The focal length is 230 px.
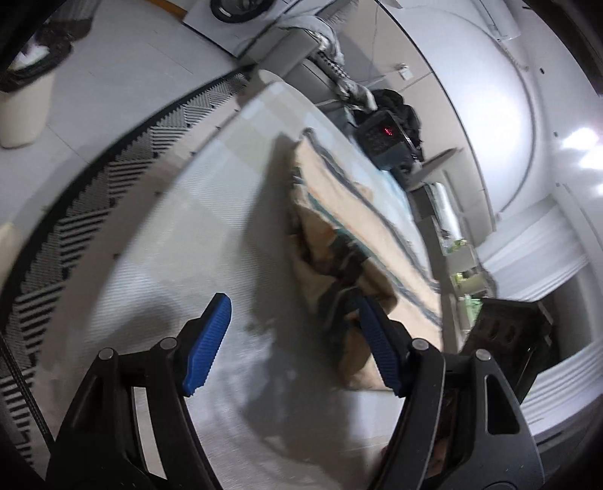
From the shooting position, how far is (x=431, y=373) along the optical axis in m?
0.055

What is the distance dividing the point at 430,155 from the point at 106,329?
11.225 ft

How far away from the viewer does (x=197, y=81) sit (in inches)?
40.51

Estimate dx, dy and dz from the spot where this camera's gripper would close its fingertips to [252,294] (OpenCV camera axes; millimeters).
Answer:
(-33, 8, 41)

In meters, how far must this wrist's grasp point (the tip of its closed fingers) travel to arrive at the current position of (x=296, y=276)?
0.082

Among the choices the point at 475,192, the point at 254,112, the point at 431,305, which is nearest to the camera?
the point at 254,112

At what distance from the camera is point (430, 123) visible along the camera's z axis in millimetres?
2327

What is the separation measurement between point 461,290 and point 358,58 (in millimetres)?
2225

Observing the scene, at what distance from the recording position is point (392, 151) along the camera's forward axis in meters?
1.024

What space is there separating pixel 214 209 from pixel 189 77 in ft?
4.389

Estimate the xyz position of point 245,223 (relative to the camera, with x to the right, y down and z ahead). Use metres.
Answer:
(-0.044, -0.013, 0.197)

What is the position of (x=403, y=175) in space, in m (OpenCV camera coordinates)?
(0.699, -0.413, 1.365)

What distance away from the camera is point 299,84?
4.573 ft

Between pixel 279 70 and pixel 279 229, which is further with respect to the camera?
pixel 279 70

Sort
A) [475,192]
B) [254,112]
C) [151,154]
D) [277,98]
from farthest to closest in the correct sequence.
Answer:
[475,192]
[151,154]
[277,98]
[254,112]

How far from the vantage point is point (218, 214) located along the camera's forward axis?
179 mm

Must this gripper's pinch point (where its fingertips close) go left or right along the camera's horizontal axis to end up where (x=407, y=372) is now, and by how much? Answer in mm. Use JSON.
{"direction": "right", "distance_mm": 38}

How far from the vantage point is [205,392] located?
11.1cm

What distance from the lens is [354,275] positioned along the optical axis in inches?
6.57

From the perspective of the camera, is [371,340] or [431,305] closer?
[371,340]

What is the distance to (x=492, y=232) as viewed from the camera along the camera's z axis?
328.6 cm

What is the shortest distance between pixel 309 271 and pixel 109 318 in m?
0.157

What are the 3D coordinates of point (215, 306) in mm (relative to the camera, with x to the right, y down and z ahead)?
(-37, 31, 98)

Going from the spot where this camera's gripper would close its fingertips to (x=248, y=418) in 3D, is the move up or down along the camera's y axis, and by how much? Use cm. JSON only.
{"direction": "down", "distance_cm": 8.6}

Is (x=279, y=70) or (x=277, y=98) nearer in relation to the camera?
(x=277, y=98)

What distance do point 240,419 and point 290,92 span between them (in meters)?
0.538

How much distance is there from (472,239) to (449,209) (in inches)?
63.16
